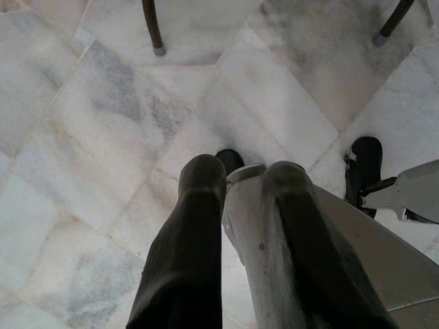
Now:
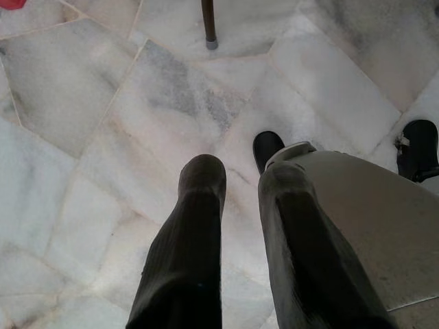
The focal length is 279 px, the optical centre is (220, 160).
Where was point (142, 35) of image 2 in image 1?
[88, 35]
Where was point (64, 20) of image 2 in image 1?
[4, 10]
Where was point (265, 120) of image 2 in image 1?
[209, 130]
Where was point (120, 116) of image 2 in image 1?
[61, 116]
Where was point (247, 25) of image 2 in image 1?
[196, 35]
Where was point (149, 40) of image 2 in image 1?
[95, 40]
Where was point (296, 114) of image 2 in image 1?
[240, 127]
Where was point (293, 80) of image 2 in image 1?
[239, 93]
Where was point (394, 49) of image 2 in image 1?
[335, 71]
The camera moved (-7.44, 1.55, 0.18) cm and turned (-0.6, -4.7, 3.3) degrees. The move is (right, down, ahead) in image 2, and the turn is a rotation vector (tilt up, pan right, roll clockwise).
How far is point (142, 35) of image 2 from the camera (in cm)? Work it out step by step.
Same point in image 1: (88, 35)
Lens distortion: small
With the camera's turn undone = (88, 35) rotated by (0.6, 4.7, -3.3) degrees = (108, 43)
Disparity in x = 108 - 142 = -34 px
Pixels from centre = 108 - 220 = -112 px
Depth = (focal length * move right - pixels from centre * move ahead) / disparity = (279 * (-7.44) - (-112) * 0.18) / (-34) = (-2075.76 - (-20.16)) / (-34) = -2055.6 / (-34) = 60.5 cm
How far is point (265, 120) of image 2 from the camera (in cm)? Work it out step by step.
Same point in image 1: (209, 130)
Lens distortion: small
With the camera's turn undone = (209, 130) rotated by (0.6, 4.7, -3.3) degrees = (230, 127)
Disparity in x = 230 - 265 = -35 px
Pixels from centre = 230 - 220 = 10 px
Depth = (focal length * move right - pixels from centre * move ahead) / disparity = (279 * (-7.44) - 10 * 0.18) / (-35) = (-2075.76 - 1.8) / (-35) = -2077.56 / (-35) = 59.4 cm
